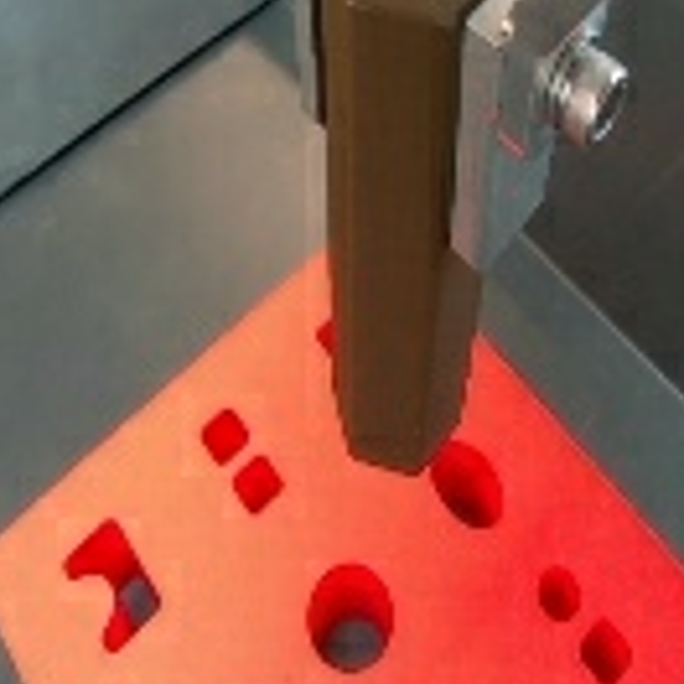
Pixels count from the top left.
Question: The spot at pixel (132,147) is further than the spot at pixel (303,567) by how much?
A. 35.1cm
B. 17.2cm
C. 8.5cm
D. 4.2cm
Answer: B

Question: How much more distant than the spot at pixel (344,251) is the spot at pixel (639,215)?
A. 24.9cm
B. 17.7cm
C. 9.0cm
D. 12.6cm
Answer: A

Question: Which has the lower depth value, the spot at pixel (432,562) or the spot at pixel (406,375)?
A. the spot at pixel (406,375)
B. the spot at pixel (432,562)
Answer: A

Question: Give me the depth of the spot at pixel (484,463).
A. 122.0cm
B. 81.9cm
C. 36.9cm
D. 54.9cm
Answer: C

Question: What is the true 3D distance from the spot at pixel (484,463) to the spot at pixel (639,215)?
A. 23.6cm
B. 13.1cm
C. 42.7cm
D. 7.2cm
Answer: B

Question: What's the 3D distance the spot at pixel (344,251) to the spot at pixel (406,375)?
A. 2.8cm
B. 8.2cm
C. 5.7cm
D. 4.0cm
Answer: A

